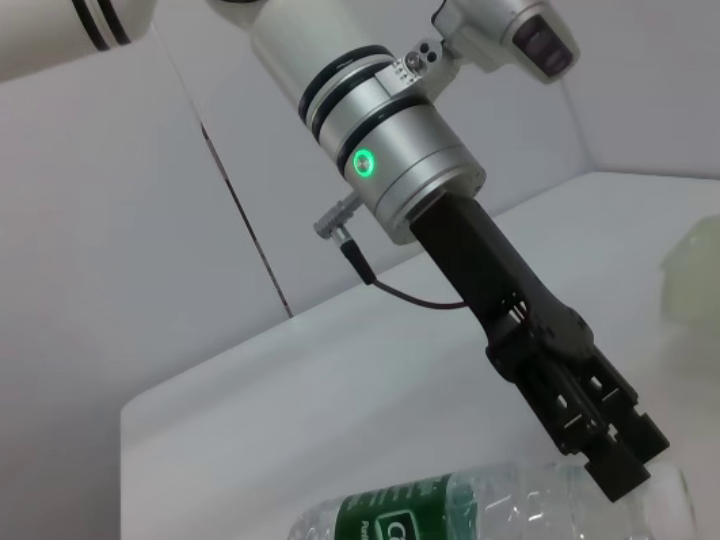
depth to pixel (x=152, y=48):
83.8 centimeters
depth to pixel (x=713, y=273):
50.4 centimeters
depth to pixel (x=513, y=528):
34.7 centimeters
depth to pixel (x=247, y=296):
92.5 centimeters
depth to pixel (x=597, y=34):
84.9 centimeters
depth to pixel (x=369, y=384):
66.0 centimeters
